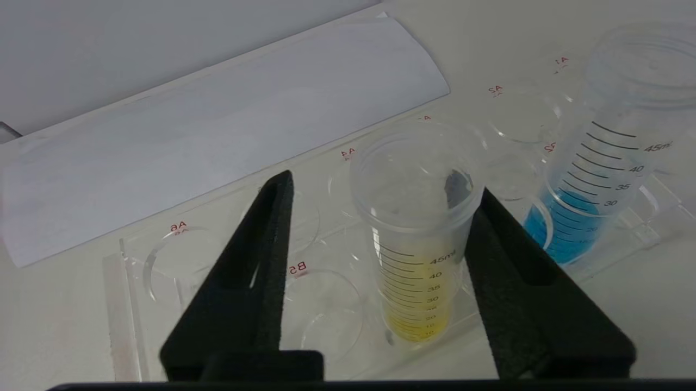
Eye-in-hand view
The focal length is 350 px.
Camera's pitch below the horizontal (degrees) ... 62°
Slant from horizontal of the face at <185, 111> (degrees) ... 1°
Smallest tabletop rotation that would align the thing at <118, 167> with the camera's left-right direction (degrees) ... 25°
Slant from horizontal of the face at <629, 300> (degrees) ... 0°
